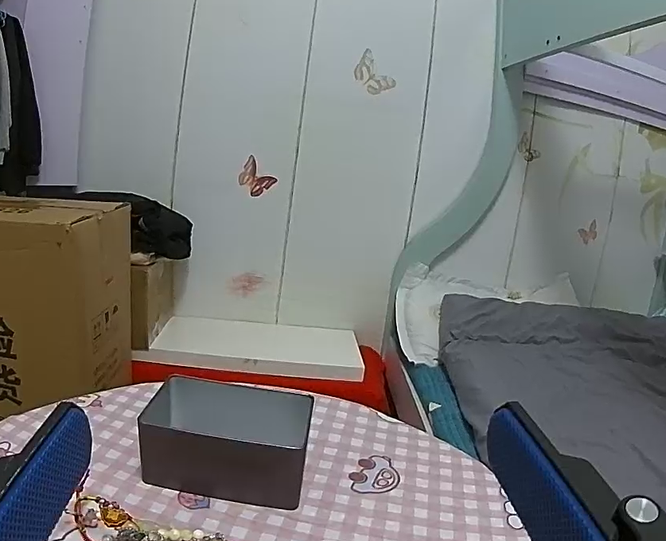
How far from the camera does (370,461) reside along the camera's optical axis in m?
0.465

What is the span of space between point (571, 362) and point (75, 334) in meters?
1.226

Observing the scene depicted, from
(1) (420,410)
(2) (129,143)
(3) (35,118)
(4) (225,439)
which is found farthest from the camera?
(2) (129,143)

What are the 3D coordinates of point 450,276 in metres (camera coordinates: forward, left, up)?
(1.646, -0.401, -0.020)

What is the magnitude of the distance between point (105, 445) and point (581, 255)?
5.563 feet

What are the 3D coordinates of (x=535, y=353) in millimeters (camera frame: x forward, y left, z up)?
(1257, -559, -225)

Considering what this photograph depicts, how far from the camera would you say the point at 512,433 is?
0.321 feet

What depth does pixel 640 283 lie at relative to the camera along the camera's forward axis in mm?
1697

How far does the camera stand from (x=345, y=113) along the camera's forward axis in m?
1.506

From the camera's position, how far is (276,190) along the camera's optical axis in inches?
61.21

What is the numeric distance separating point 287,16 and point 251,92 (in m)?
0.280

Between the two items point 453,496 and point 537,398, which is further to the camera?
point 537,398

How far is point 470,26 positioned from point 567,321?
98.9 cm

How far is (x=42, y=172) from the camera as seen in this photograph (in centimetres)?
138.6

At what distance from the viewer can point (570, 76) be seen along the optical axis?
1.461m

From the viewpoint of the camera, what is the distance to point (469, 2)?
143.1cm

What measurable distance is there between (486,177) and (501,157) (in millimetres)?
86

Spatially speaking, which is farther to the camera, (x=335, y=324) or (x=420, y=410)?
(x=335, y=324)

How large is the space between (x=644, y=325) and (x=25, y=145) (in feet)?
6.631

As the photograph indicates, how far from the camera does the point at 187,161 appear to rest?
150.9 cm

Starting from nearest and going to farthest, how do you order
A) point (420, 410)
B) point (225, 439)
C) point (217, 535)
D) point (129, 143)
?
point (217, 535), point (225, 439), point (420, 410), point (129, 143)

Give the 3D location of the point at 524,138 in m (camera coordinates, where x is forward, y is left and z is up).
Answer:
(1.546, -0.658, 0.445)

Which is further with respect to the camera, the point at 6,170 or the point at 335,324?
the point at 335,324
